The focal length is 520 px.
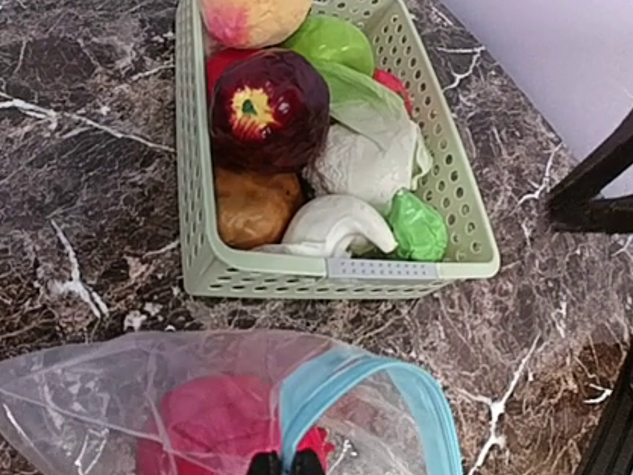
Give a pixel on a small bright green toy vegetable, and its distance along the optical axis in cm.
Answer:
[415, 228], 29.5 cm

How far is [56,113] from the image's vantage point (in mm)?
332

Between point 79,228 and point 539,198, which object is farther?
point 539,198

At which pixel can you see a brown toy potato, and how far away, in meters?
(258, 205), 0.307 meters

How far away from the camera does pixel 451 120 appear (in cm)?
39.8

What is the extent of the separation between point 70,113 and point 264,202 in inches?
6.40

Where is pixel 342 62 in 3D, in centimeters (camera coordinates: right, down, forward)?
(1.9, -12.3, 35.4)

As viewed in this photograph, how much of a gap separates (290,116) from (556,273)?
389mm

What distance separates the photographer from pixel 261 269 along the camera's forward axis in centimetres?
25.9

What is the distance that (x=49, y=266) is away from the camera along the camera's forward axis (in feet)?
0.94

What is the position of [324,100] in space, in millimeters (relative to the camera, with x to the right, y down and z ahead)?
(5, -74, 277)

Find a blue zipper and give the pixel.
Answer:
[319,390]

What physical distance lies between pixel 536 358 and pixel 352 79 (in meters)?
0.30

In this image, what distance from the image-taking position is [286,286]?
12.68 inches

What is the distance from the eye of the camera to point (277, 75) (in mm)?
254

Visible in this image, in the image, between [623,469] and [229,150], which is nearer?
[229,150]

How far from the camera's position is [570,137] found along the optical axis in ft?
2.38

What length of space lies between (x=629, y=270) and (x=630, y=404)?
193mm

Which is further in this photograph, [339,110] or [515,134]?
[515,134]

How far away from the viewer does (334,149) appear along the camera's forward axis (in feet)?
1.05
